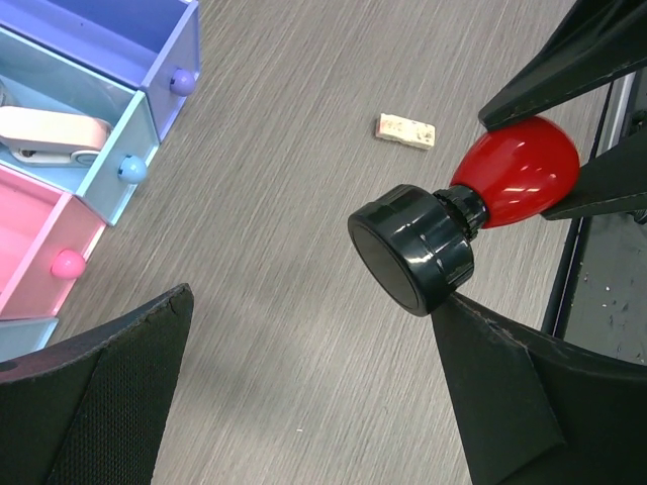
end effector tip to the pale oblong eraser at (394,128) distance: 248 millimetres.
